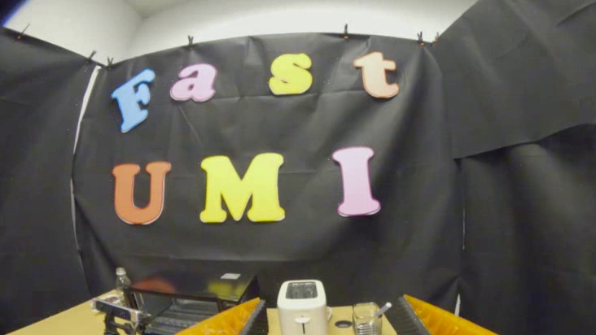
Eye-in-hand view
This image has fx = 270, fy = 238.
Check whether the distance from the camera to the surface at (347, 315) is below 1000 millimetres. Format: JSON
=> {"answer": true}
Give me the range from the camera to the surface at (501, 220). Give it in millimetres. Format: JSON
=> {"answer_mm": 671}
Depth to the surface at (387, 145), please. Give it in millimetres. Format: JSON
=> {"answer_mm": 1002}
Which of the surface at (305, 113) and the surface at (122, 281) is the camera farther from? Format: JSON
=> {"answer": "surface at (305, 113)"}
